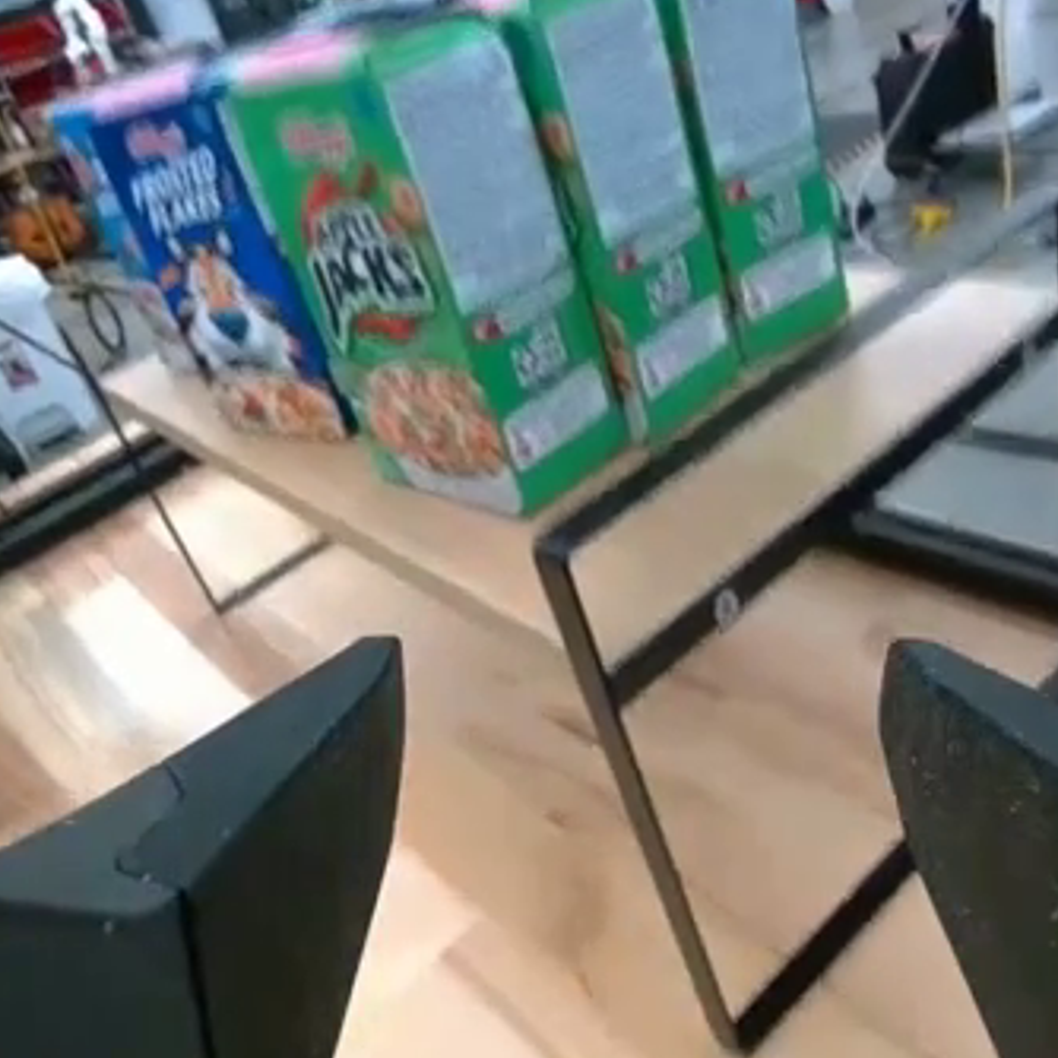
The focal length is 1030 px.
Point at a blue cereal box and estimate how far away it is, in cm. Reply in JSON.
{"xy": [194, 245], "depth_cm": 34.8}
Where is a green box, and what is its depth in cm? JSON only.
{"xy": [749, 128], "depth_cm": 28.7}
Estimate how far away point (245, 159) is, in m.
0.310
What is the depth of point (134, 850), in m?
0.062
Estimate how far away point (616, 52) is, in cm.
25.6
